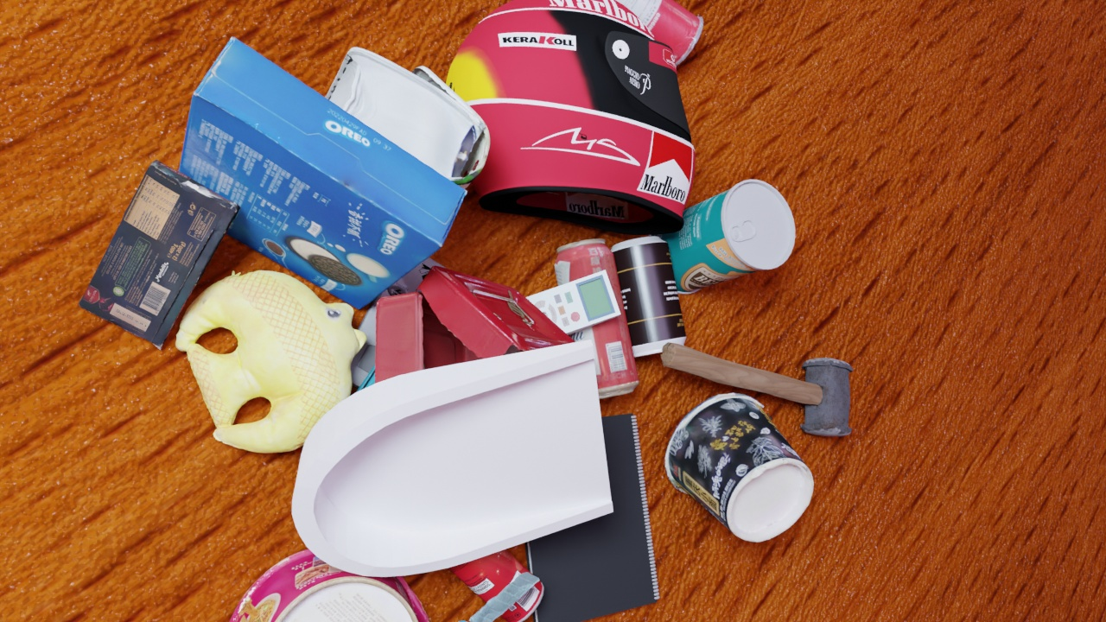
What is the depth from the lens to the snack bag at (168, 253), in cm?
65.7
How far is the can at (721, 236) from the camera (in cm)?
91.2
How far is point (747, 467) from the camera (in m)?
0.808
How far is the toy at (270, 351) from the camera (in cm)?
71.3
